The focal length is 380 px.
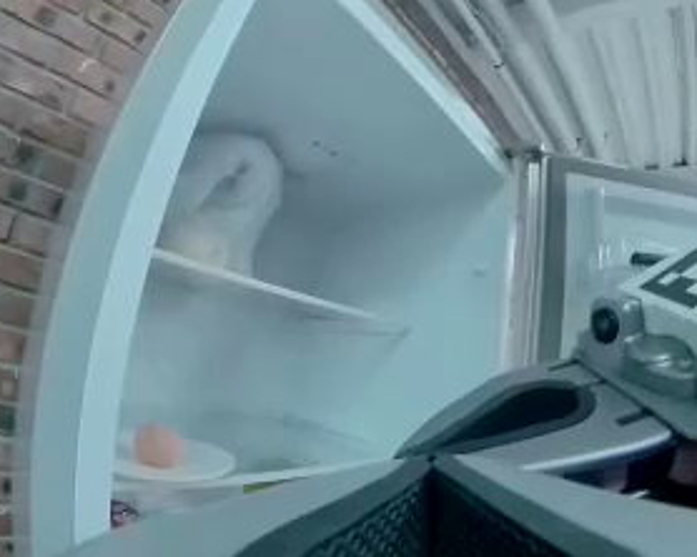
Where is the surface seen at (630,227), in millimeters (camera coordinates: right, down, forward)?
(372, -71, 411)

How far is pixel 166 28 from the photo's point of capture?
0.638 ft

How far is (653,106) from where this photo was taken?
1.851m

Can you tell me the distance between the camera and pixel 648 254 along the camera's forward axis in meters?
0.361

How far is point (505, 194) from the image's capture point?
0.513m

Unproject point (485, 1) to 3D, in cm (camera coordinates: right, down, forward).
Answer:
(47.6, -108.6, 120.0)

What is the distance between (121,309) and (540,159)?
0.529 meters

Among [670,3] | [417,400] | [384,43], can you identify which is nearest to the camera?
[384,43]

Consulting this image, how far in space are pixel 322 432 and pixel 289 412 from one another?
0.094m

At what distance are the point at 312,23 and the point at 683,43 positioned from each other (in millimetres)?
2327

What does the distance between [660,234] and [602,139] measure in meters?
1.983

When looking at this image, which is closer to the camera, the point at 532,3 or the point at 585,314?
the point at 585,314

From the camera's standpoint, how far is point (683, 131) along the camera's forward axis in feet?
6.367

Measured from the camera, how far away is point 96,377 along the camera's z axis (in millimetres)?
174

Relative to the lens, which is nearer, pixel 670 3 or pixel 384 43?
pixel 384 43

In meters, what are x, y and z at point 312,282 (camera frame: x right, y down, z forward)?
(-0.072, 0.007, 0.757)

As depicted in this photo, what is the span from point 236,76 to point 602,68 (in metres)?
2.308

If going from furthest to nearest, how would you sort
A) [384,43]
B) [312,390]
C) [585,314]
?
1. [312,390]
2. [585,314]
3. [384,43]

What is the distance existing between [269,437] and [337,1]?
0.682 metres

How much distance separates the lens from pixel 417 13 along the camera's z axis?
4.396 ft

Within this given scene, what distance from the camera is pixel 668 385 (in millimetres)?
112

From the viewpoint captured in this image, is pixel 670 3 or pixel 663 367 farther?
pixel 670 3

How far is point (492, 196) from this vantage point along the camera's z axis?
52.6cm
